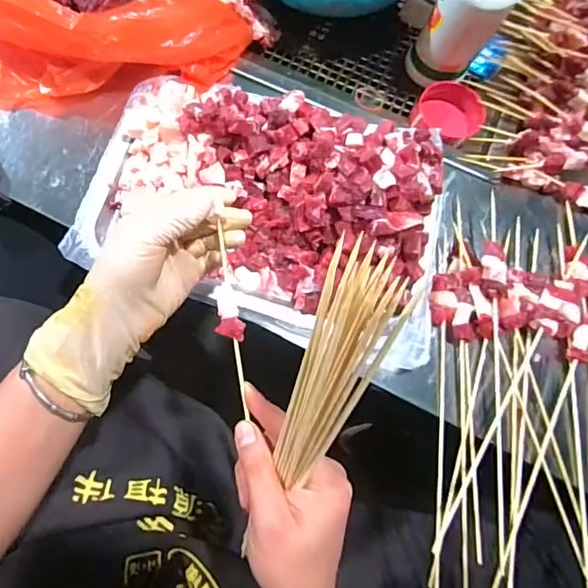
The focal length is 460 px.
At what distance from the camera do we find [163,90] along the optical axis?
40.0 cm

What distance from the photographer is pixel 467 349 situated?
43.6 cm

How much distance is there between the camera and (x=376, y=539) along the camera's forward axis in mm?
502

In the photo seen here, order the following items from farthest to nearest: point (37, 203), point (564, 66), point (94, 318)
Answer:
point (564, 66) → point (37, 203) → point (94, 318)

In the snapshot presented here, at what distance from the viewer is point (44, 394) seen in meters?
0.279

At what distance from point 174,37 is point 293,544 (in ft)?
1.328

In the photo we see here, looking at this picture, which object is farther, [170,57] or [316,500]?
[170,57]

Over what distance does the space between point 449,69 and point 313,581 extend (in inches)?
18.08

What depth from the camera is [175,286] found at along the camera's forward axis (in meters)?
0.325

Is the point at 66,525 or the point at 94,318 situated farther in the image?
the point at 66,525

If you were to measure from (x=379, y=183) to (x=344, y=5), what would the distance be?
261 millimetres

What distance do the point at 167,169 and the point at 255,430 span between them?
0.236 meters

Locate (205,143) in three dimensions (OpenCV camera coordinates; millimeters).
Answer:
(-83, -141, 404)

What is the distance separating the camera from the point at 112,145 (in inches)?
15.67

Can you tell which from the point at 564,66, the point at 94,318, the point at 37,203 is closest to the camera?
the point at 94,318

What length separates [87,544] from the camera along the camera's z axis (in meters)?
0.402

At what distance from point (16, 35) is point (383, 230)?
370 mm

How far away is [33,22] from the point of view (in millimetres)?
343

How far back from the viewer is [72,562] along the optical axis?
0.392 metres

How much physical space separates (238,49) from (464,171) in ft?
0.857

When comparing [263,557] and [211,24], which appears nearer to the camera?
[263,557]

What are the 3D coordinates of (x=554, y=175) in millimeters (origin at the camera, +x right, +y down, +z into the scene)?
(241, -118, 469)

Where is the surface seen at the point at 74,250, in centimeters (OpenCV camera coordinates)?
(-19.0, -3.8, 37.2)
